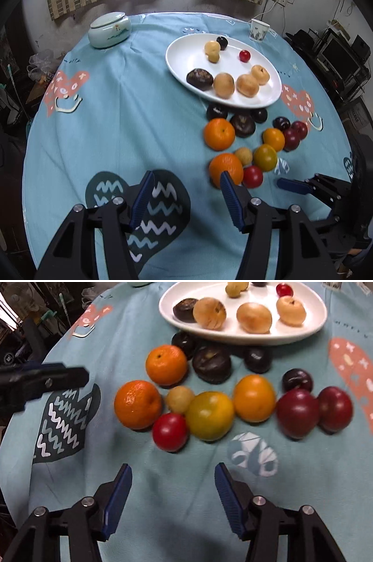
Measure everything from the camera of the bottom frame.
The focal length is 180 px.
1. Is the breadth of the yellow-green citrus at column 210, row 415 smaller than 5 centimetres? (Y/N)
Y.
